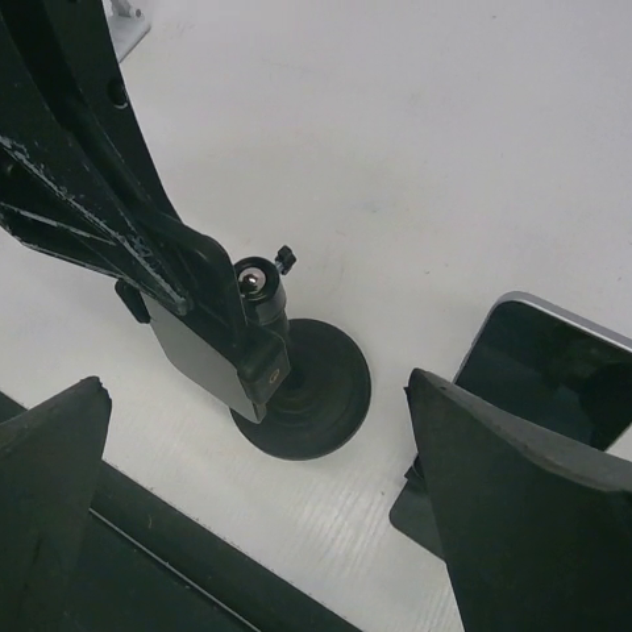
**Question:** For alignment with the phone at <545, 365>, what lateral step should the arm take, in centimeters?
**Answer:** right 12.8

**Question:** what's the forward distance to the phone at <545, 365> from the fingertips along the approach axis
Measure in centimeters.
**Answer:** 4.8

